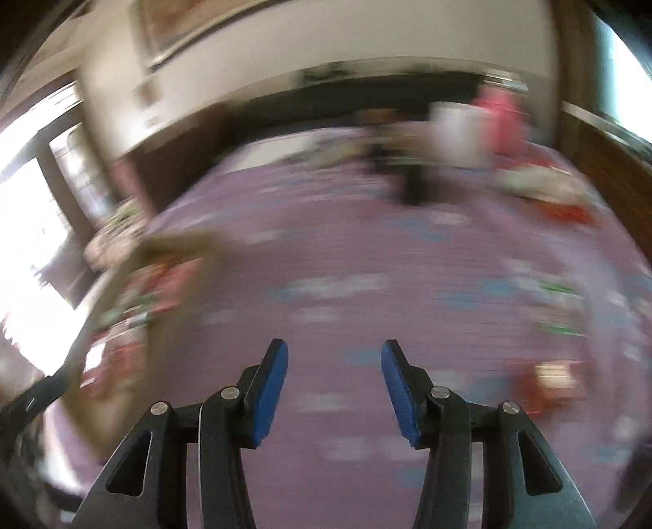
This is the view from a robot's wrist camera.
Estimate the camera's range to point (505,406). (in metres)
0.063 metres.
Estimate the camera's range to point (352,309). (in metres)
0.215 metres.
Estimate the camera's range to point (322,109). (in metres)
1.218 metres.
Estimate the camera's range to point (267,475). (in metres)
0.131 metres.
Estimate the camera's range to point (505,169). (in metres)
0.323 metres.
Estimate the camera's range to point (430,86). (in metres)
1.000 metres.
